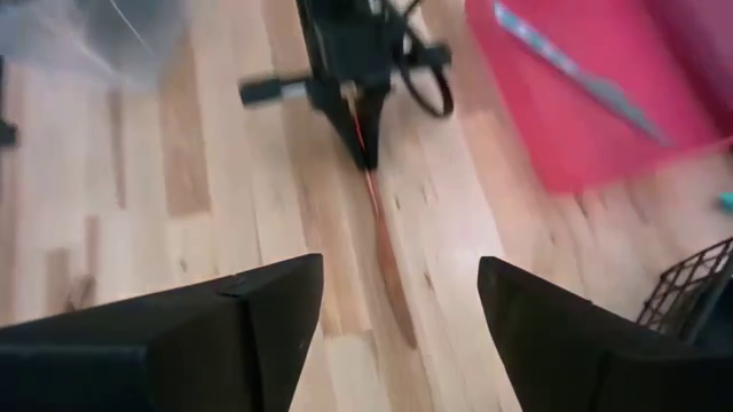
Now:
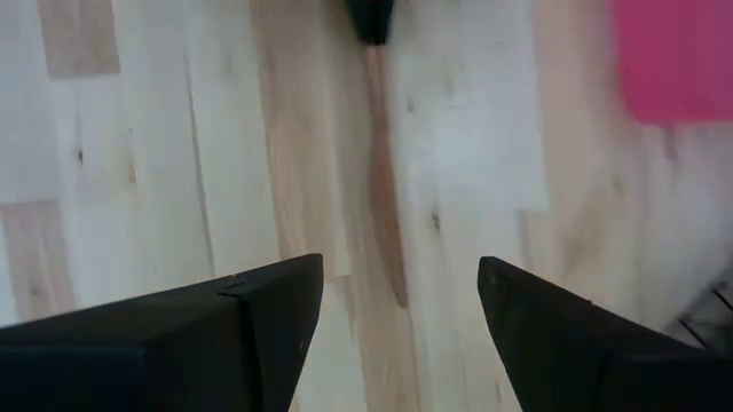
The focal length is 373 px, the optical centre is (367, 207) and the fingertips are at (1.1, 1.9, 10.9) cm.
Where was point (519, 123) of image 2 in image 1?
[474, 206]
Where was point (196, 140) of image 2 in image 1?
[259, 248]
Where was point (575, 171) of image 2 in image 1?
[520, 233]
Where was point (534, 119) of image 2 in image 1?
[483, 203]
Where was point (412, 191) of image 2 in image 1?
[409, 264]
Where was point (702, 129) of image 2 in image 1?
[601, 195]
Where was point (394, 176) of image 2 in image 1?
[394, 253]
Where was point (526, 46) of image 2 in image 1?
[468, 158]
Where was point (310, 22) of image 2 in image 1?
[328, 164]
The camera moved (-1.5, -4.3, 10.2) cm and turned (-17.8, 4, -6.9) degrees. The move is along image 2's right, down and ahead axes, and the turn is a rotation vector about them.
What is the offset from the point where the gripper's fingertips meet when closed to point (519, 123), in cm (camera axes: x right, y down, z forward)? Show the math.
Same point in image 1: (474, 206)
Lens distortion: small
With the camera's turn undone = (474, 206) rotated by (17.8, -4, 6.9) degrees = (457, 100)
Shift in x = 457 − 519 = -62 px
Pixels from centre = 457 − 367 = 90 px
Depth = (focal length × move right − pixels from centre × move ahead) / shift = (373 × (-1.5) − 90 × 10.2) / (-62) = (-559.5 − 918) / (-62) = -1477.5 / (-62) = 23.8 cm
Right of the camera = (x − centre x) × depth / focal length = (519 − 367) × 23.8 / 373 = 9.7 cm
Down from the camera = (y − centre y) × depth / focal length = (123 − 207) × 23.8 / 373 = -5.4 cm
From the fingertips = (right, down, depth) − fingertips = (9.7, -5.4, 23.8) − (1.1, 1.9, 10.9) = (8.6, -7.3, 12.9) cm
Between the fingers? no
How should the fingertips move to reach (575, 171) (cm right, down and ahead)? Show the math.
Same point in image 1: (520, 233)
Lens distortion: small
With the camera's turn undone = (520, 233) rotated by (17.8, -4, 6.9) degrees = (496, 133)
Shift in x = 496 − 575 = -79 px
Pixels from centre = 496 − 367 = 129 px
Depth = (focal length × move right − pixels from centre × move ahead) / shift = (373 × (-1.5) − 129 × 10.2) / (-79) = (-559.5 − 1315.8) / (-79) = -1875.3 / (-79) = 23.7 cm
Right of the camera ≈ 13.3 cm
Down from the camera ≈ -2.4 cm
From the fingertips = (right, down, depth) − fingertips = (13.3, -2.4, 23.7) − (1.1, 1.9, 10.9) = (12.2, -4.3, 12.8) cm
Between the fingers? no
